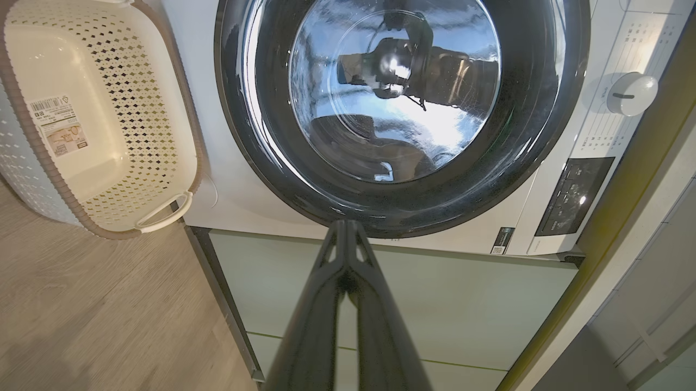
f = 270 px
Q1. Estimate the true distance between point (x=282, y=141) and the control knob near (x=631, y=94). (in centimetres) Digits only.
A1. 48.1

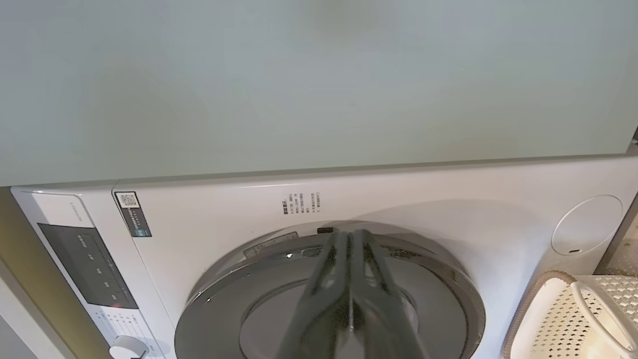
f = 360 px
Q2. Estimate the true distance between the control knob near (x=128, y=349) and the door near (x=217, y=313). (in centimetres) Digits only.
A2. 18.2

